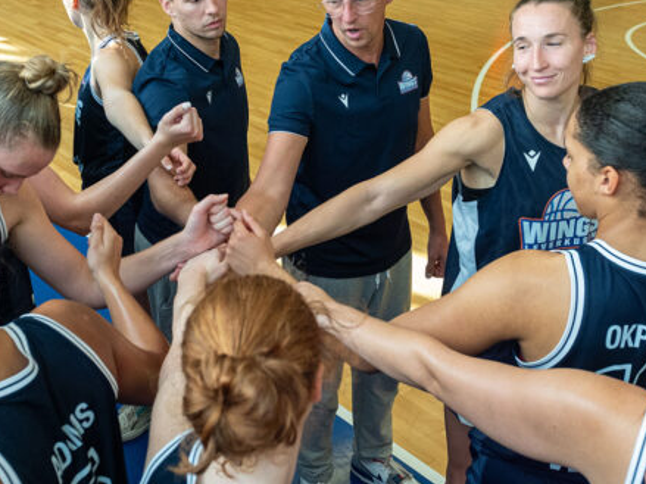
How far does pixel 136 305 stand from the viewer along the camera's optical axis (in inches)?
76.7

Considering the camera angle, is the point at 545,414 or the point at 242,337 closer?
the point at 242,337

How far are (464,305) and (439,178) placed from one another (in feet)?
2.37

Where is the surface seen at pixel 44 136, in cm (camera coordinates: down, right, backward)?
(-26, -69, -187)

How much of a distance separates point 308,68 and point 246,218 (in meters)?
0.81

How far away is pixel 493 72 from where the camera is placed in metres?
7.80

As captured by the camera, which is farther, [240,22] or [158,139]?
[240,22]

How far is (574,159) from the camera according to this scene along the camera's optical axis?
1.95 meters

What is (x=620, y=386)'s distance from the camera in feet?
4.84

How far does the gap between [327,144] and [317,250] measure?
1.36ft

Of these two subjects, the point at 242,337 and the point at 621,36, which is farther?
the point at 621,36

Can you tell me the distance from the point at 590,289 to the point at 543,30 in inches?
38.5

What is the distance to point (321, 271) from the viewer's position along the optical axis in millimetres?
2986

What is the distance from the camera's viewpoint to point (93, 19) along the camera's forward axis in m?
3.20

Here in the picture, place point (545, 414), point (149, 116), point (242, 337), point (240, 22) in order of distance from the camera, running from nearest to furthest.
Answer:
point (242, 337) → point (545, 414) → point (149, 116) → point (240, 22)

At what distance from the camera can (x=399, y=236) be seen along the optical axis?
3.04 metres

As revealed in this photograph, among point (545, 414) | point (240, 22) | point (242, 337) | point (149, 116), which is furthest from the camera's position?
point (240, 22)

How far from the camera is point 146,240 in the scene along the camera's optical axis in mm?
3170

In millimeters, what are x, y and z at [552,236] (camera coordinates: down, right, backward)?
(-19, 691, -2360)

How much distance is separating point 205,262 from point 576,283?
0.95m

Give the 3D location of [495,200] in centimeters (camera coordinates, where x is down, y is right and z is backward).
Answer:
(-13, 53, -238)

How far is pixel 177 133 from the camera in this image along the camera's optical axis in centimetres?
244

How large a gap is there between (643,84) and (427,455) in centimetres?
196
